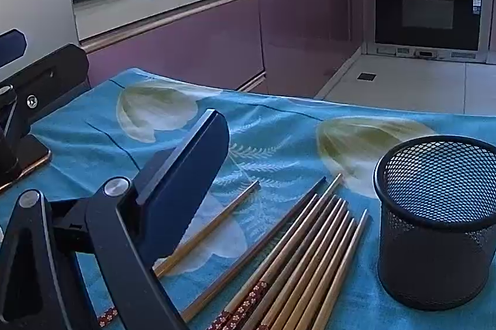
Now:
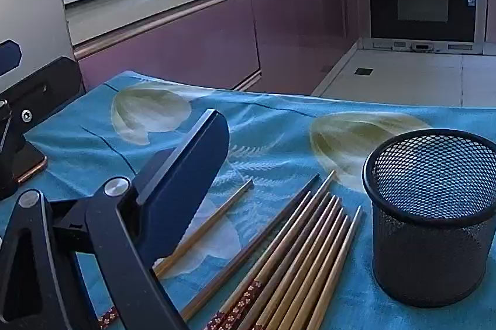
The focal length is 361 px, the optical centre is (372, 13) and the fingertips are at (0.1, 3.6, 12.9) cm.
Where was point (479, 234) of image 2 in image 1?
[483, 239]
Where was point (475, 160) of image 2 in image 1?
[482, 167]
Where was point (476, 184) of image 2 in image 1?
[484, 191]
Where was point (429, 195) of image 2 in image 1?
[436, 200]
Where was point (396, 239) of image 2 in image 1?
[402, 242]
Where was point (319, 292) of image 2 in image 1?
[325, 293]
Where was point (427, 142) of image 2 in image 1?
[436, 148]
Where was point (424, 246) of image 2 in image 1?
[430, 250]
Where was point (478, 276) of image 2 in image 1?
[482, 280]
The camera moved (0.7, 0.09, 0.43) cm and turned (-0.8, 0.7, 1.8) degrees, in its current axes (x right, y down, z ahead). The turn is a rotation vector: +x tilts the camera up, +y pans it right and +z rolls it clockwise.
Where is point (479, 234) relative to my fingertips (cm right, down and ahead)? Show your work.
In image 1: (483, 239)
Lens distortion: too large to triangulate
Estimated depth ≈ 16.1 cm
Right of the camera ≈ 5.8 cm
Down from the camera ≈ 11.9 cm
Offset = (right, down, depth) − fingertips = (5.8, 11.9, 16.1) − (0.1, 3.6, 12.9) = (5.7, 8.3, 3.2) cm
Would closing now pinch that exact spot? no
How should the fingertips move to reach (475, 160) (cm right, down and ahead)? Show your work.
In image 1: (482, 167)
Lens distortion: too large to triangulate
Estimated depth ≈ 21.1 cm
Right of the camera ≈ 6.6 cm
Down from the camera ≈ 9.5 cm
Offset = (right, down, depth) − fingertips = (6.6, 9.5, 21.1) − (0.1, 3.6, 12.9) = (6.5, 5.9, 8.2) cm
Would closing now pinch that exact spot? no
